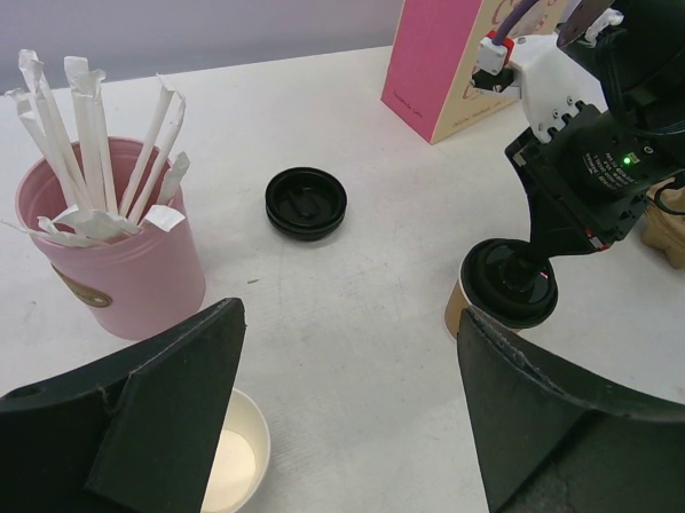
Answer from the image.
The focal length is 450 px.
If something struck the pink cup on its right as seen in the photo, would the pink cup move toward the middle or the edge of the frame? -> the edge
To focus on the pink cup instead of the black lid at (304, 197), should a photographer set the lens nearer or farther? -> nearer
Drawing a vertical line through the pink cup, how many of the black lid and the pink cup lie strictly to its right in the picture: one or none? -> one
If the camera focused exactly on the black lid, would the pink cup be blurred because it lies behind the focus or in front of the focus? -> in front of the focus
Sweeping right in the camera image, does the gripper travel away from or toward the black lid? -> away from
